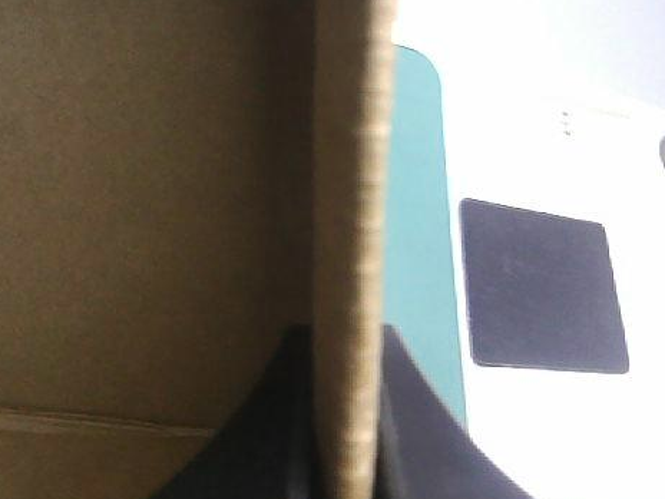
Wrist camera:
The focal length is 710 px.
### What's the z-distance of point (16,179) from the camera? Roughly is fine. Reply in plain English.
The depth of point (16,179) is 0.17m.

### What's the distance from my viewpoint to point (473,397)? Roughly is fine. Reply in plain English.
Judging by eye, point (473,397) is 0.56m from the camera.

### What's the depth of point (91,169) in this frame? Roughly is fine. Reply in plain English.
Point (91,169) is at a depth of 0.17m.

